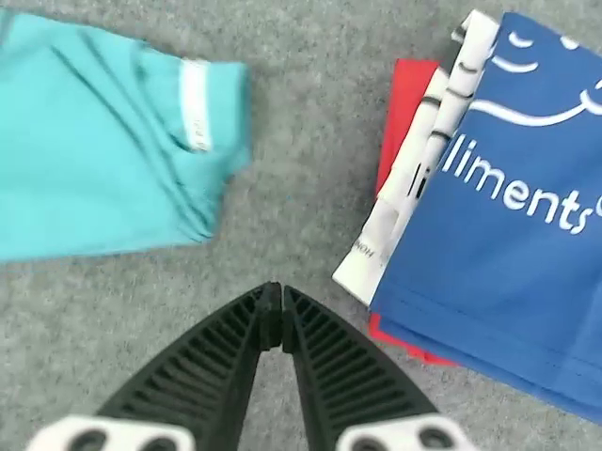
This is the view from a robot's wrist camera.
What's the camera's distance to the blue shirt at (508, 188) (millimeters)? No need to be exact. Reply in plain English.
The estimated depth of the blue shirt at (508, 188) from the camera is 207 mm.
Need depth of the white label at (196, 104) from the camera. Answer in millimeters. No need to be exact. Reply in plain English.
The distance between the lens and the white label at (196, 104) is 212 mm.
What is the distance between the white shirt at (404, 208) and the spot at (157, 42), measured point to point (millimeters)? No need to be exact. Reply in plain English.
In the real scene, the white shirt at (404, 208) and the spot at (157, 42) are separated by 160 mm, point to point.
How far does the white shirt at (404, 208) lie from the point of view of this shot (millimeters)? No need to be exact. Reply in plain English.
The white shirt at (404, 208) sits 223 mm from the camera.
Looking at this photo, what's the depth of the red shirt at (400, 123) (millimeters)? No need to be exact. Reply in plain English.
From where the picture was taken, the red shirt at (400, 123) is about 235 mm away.
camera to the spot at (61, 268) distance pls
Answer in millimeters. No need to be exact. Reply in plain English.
The camera sees the spot at (61, 268) at a depth of 222 mm.
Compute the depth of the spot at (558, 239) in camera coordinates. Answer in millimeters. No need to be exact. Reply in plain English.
The z-distance from the camera to the spot at (558, 239) is 206 mm.
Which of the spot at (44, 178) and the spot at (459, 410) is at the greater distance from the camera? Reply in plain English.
Seen from the camera, of the spot at (44, 178) and the spot at (459, 410) the further one is the spot at (459, 410).
